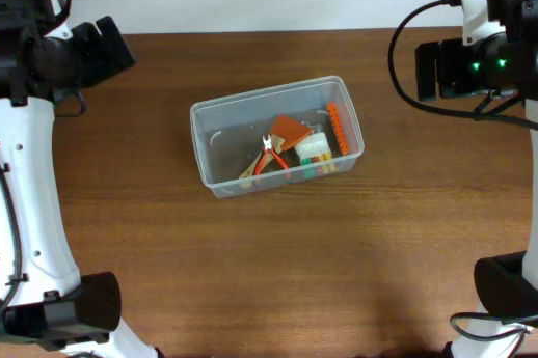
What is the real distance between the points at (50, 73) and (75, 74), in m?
0.101
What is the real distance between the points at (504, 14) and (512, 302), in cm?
27.6
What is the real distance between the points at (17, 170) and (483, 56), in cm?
46.0
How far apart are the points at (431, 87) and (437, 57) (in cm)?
3.7
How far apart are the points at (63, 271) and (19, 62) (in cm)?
18.6
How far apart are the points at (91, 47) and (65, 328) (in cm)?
33.0
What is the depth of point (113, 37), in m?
0.593
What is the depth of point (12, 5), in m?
0.447
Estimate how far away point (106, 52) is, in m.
0.576
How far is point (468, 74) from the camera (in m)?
0.523
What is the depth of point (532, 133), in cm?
41.9
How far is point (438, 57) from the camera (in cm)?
54.3
